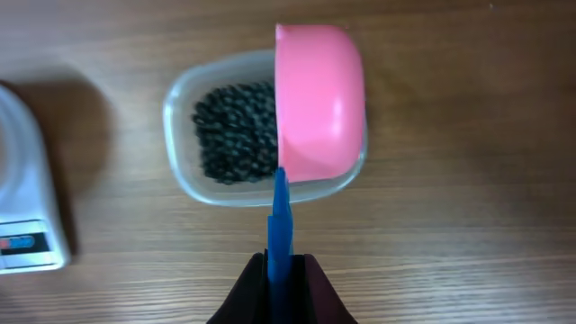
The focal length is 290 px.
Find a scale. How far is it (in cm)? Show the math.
Location: (34, 251)
Edges: (35, 119), (35, 271)
Apparent size = 271 - 119 = 152 px
Actual size ≈ 17.0 cm
Distance = focal length × actual size / apparent size = 290 × 17.0 / 152 = 32.4 cm
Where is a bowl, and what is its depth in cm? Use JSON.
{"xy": [247, 67], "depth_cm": 23.5}
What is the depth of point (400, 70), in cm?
29.1
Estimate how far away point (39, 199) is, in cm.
30.8
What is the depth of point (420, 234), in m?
0.309
